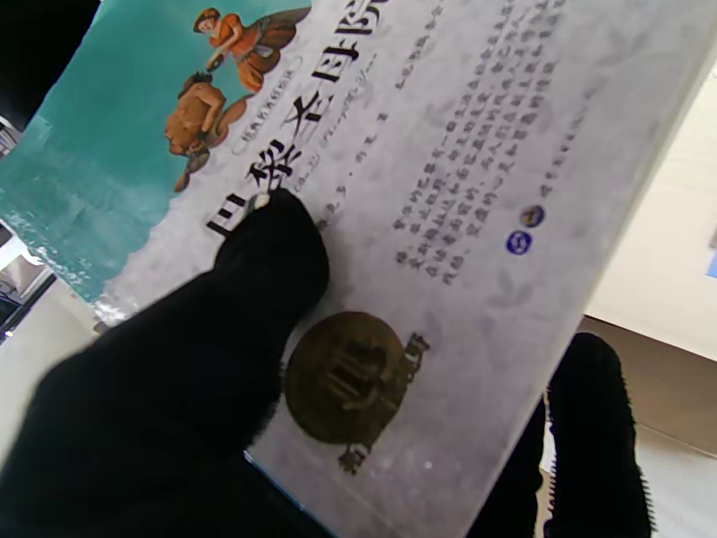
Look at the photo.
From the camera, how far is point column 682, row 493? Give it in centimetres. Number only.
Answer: 38.7
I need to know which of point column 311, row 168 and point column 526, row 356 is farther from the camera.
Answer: point column 311, row 168
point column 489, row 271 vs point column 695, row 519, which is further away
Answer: point column 695, row 519
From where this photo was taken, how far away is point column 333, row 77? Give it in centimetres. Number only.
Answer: 12.6
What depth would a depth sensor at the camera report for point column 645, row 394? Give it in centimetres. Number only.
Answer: 44.5
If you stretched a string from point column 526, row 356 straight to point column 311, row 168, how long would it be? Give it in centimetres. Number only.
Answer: 7.4
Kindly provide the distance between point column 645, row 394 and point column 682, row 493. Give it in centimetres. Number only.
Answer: 9.6
